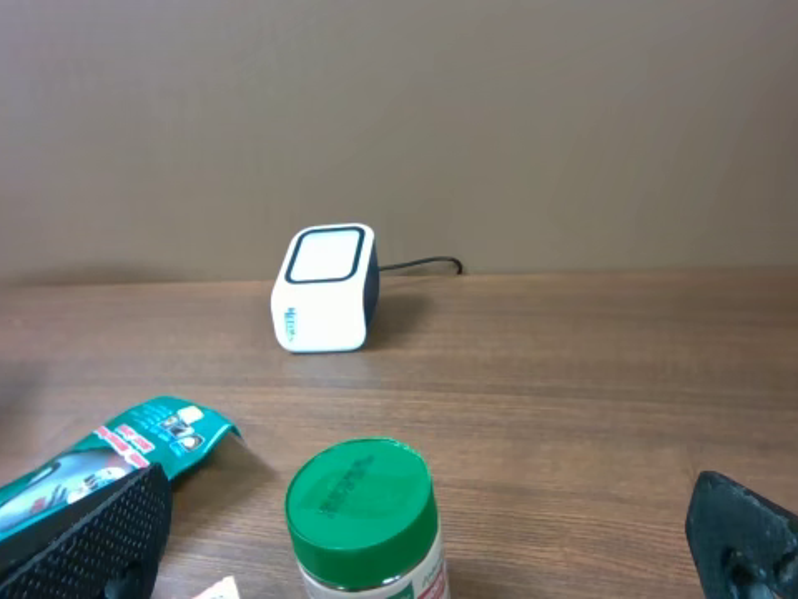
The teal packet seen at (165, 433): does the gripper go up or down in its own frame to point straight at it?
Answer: down
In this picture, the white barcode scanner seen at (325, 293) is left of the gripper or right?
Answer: left
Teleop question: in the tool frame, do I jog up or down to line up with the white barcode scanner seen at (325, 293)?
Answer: down
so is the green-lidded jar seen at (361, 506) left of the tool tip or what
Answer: yes
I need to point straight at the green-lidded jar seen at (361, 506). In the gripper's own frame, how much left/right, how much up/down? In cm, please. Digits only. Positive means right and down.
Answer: -2.9, 10.3
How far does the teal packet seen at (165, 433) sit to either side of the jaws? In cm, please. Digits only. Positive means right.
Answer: -18.3
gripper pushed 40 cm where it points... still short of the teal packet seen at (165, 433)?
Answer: no
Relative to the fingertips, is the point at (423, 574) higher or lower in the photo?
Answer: lower
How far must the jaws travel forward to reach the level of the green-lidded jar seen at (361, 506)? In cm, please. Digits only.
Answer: 9.7
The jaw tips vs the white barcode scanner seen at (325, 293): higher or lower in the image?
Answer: lower
